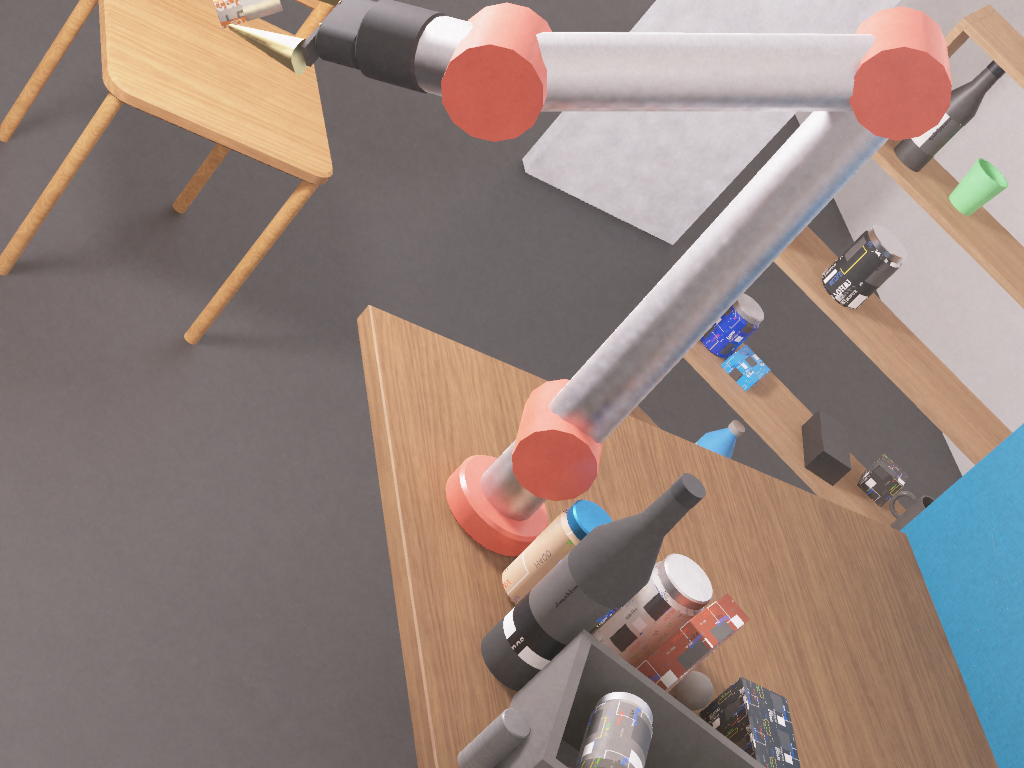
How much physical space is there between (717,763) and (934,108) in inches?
26.75

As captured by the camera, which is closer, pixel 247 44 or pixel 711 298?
pixel 711 298

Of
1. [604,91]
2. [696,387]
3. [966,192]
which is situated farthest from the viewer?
[696,387]

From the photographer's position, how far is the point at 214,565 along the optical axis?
3166mm

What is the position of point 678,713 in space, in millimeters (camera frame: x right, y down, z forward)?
(166, 328, 1880)

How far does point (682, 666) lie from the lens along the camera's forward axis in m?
1.926

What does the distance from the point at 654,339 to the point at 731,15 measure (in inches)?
111.55

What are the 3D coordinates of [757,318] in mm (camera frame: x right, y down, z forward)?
(457, -122, 3520)

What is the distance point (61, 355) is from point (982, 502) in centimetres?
159.5

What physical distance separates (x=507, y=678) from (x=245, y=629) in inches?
49.68

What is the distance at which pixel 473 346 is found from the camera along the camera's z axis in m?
4.133

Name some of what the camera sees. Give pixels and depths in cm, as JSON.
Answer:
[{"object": "jar", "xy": [657, 609], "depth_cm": 198.1}, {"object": "bottle", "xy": [585, 587], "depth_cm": 185.6}]

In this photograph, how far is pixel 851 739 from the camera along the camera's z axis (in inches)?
89.20

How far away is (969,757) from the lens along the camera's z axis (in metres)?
2.407

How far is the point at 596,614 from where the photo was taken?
6.135ft

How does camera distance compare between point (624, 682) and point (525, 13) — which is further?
point (624, 682)

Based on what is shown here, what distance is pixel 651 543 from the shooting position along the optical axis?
1836 mm

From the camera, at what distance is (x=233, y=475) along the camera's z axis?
335.1cm
